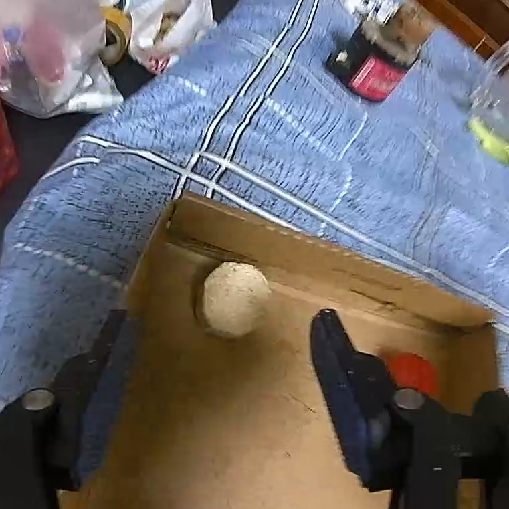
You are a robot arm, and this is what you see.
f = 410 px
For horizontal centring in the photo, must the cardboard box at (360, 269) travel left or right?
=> Left.
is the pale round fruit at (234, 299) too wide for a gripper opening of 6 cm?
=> Nope.
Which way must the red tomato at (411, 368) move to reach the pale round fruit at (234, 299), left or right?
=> Left.
